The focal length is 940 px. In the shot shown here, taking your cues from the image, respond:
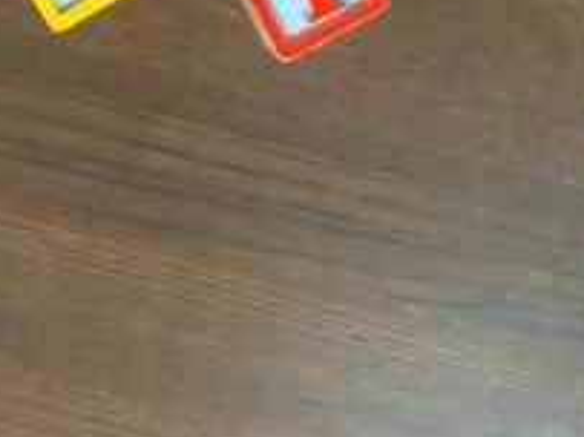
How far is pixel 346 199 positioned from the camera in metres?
0.270

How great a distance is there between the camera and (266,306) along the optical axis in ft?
0.904

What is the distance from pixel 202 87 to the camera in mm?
254

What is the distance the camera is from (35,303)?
265 mm

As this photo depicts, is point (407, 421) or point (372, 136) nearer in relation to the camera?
point (372, 136)

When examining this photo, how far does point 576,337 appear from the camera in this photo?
0.964ft

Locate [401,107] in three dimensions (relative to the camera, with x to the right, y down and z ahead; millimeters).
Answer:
(31, -32, 264)

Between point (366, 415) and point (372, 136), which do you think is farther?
point (366, 415)

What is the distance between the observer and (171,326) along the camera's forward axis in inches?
10.75

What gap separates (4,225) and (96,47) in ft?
0.182

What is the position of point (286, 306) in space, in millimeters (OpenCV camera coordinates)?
(-2, 25, 277)

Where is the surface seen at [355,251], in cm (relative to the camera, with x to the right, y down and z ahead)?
(1.9, 0.9, 27.5)

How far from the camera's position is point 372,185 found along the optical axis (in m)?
0.270

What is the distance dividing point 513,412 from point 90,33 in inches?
6.82

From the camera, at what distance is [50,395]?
0.274 meters

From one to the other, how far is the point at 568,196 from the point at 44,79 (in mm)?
155

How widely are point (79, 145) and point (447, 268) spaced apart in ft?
0.371

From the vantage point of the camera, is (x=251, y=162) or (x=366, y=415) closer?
(x=251, y=162)

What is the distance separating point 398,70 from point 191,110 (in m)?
0.059

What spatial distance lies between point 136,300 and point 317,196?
0.195 ft

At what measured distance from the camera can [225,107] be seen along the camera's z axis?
0.842 feet
